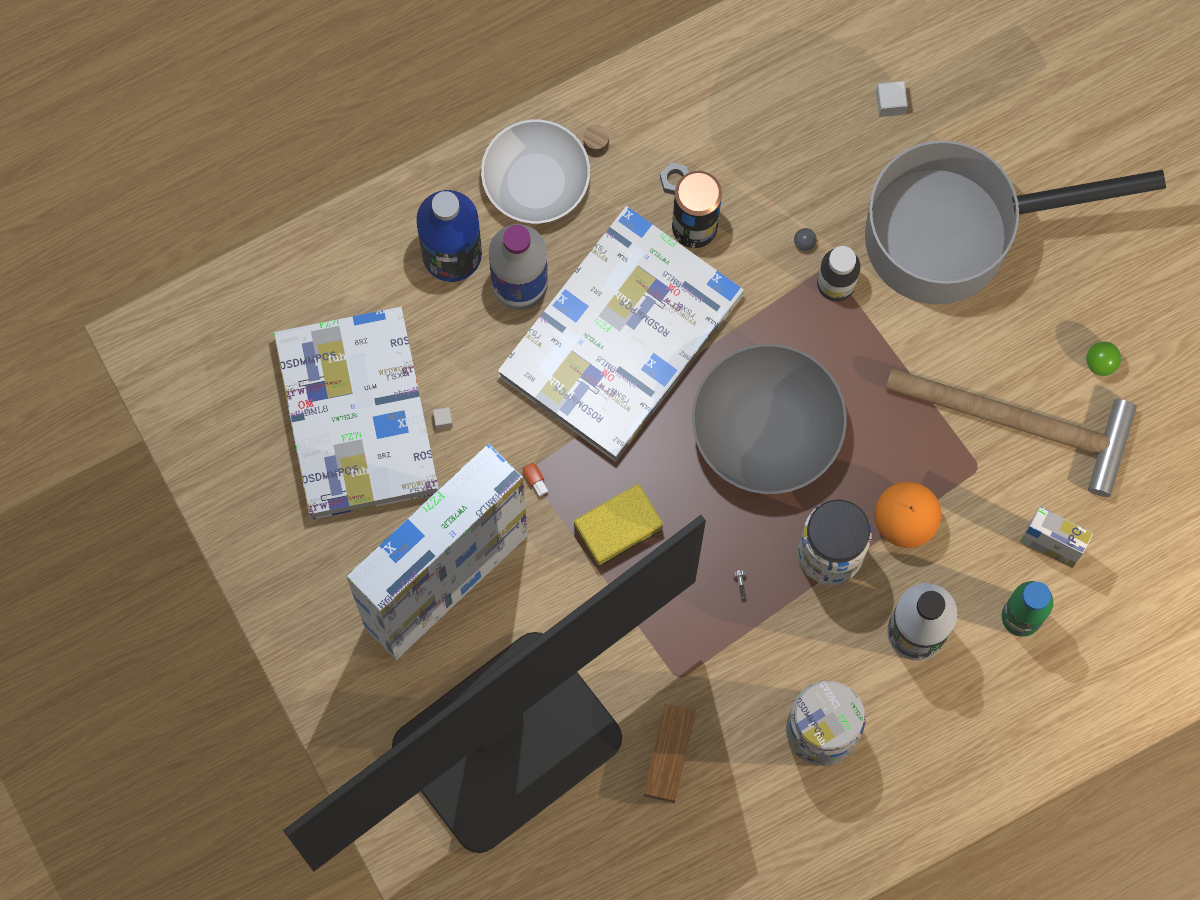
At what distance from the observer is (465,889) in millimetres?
3660

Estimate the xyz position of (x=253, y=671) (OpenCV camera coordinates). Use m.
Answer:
(-0.477, 0.305, 4.548)

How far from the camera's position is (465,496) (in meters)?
3.46

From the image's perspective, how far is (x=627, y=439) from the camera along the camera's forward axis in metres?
3.75

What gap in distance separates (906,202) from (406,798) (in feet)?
3.04

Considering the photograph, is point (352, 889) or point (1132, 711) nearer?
point (1132, 711)

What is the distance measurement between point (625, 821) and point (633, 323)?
1.865ft

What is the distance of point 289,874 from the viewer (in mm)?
4484

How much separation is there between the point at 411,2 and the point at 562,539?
1289 millimetres

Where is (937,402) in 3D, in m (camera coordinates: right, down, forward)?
(0.386, -0.054, 3.773)

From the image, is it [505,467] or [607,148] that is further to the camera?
[607,148]

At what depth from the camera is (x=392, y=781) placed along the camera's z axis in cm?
335.0

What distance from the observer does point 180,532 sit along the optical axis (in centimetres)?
459.3

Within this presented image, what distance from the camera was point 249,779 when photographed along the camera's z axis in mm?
4513

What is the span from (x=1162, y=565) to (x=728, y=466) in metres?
0.51

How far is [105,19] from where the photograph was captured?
15.640ft

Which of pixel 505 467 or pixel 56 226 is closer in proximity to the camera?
pixel 505 467
